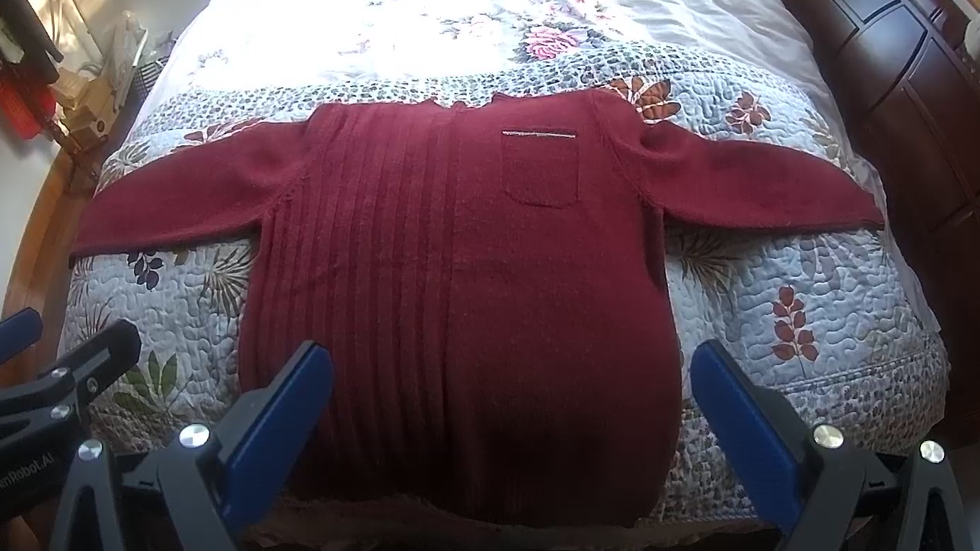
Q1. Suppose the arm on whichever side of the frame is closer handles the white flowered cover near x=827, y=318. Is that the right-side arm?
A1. yes

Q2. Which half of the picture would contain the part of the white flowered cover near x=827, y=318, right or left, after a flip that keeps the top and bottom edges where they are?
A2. left

